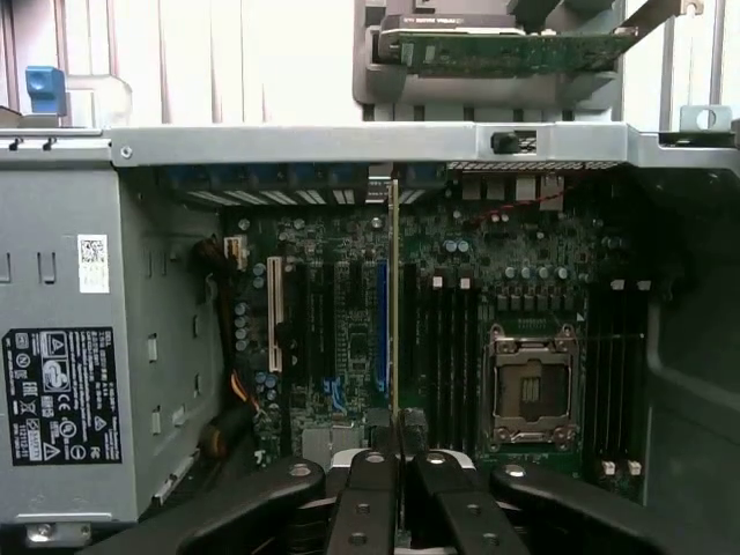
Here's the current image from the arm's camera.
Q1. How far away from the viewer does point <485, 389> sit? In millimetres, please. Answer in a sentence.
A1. From where the picture was taken, point <485, 389> is about 356mm away.

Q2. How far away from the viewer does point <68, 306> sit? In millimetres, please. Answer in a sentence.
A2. From where the picture was taken, point <68, 306> is about 203mm away.

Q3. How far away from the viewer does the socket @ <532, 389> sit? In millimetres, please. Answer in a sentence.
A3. From where the picture was taken, the socket @ <532, 389> is about 356mm away.

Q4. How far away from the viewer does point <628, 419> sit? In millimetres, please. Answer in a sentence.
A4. From where the picture was taken, point <628, 419> is about 360mm away.

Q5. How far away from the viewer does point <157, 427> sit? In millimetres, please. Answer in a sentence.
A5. From where the picture was taken, point <157, 427> is about 235mm away.

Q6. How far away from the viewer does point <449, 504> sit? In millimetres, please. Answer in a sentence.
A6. From where the picture was taken, point <449, 504> is about 85mm away.

